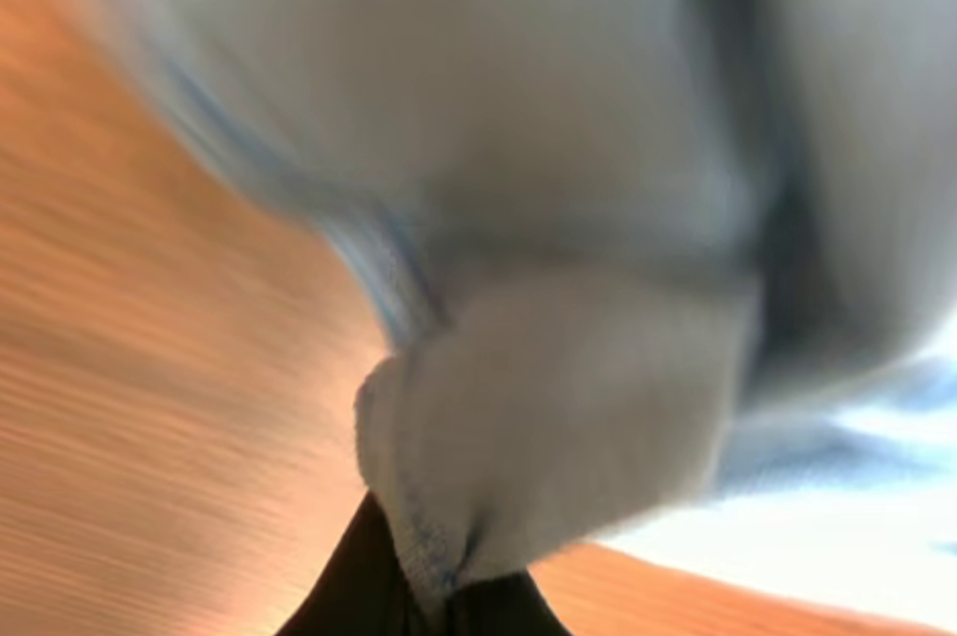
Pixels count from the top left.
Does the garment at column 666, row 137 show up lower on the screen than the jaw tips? No.
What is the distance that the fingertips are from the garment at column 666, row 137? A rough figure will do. The garment at column 666, row 137 is 76mm away.
